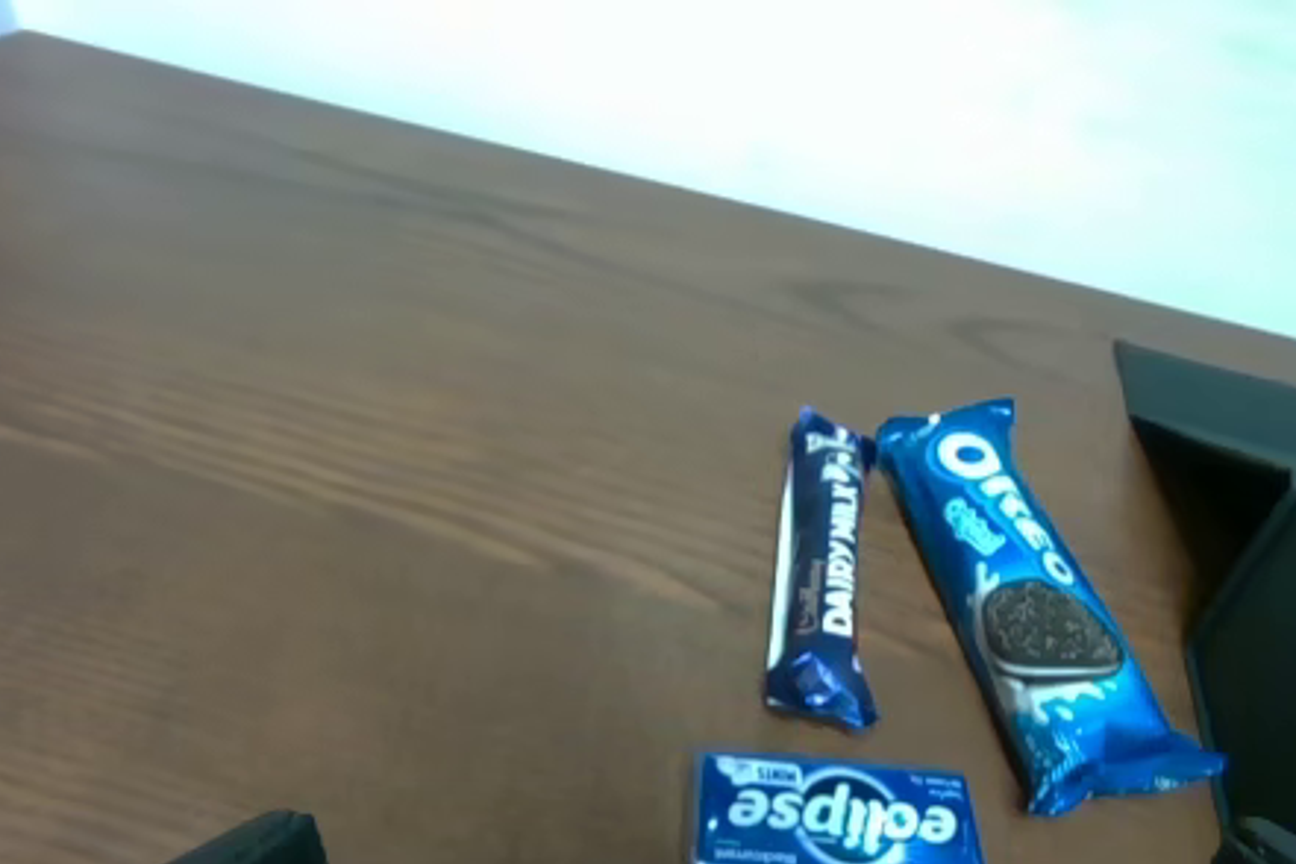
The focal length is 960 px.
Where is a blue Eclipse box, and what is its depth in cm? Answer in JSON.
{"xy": [841, 839], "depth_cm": 24.6}
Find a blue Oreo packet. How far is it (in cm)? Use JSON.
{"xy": [1094, 744], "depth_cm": 27.0}
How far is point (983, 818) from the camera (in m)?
0.286
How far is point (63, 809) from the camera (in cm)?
23.6
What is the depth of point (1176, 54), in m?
0.529
